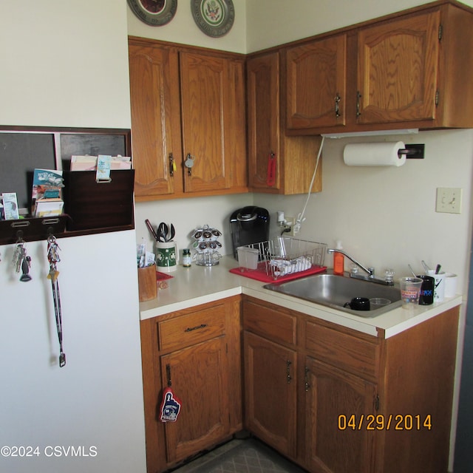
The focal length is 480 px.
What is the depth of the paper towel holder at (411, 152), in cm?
210.0
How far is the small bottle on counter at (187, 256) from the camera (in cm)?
266.8
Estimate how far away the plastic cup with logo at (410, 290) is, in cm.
198.5
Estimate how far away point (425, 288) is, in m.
1.945
